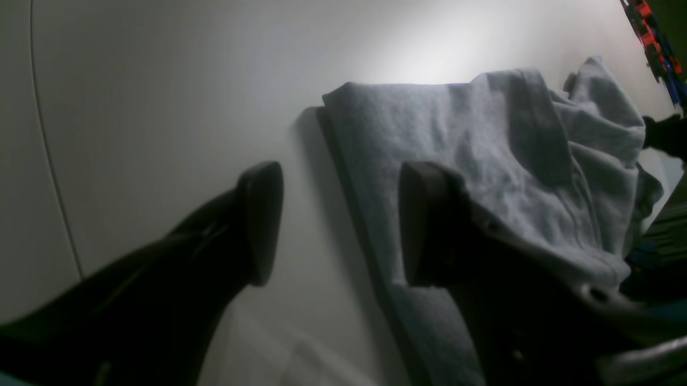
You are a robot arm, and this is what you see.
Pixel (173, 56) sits 6 in from the camera.
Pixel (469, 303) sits 3 in from the camera.
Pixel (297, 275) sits 6 in from the camera.
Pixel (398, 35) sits 10 in from the camera.
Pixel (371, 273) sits 7 in from the camera.
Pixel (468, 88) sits 10 in from the camera.
